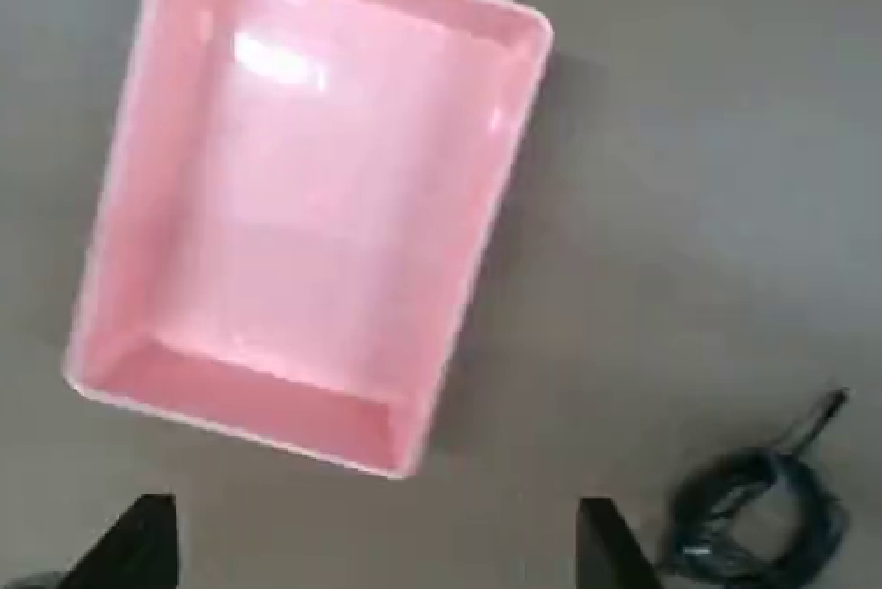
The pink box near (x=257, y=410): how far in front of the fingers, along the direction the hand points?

32.8 cm.

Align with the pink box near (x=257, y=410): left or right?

Left.

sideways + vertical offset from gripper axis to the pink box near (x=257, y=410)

Left: 11.3 cm, then down: 8.2 cm.

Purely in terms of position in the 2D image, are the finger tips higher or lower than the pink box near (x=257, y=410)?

Lower.

